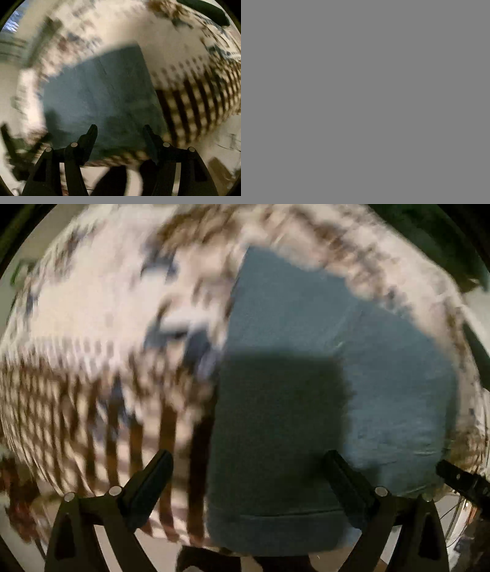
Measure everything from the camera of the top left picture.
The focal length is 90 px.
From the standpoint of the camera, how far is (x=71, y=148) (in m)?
0.064

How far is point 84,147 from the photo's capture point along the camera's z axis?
7.1 centimetres

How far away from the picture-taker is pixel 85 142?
77 mm
